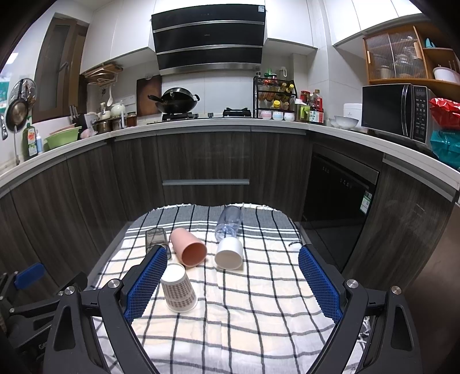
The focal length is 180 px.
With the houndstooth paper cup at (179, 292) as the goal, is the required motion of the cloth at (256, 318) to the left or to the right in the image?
left
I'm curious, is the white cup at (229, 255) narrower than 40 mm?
no
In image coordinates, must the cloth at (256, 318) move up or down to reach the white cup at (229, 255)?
up
